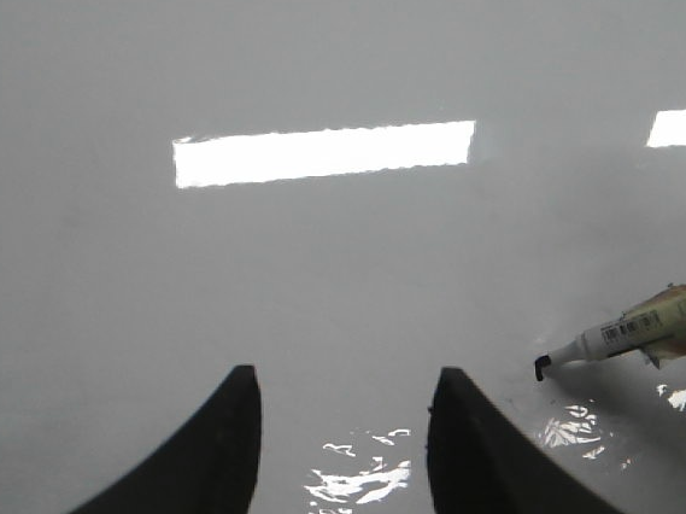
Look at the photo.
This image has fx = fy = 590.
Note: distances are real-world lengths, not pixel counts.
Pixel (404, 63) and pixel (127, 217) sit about 15.5 cm from each other.
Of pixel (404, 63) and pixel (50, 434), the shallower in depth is pixel (50, 434).
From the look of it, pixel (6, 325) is 21.6 cm from the camera.
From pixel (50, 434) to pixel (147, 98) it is 13.8 cm.
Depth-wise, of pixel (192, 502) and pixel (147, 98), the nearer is pixel (192, 502).
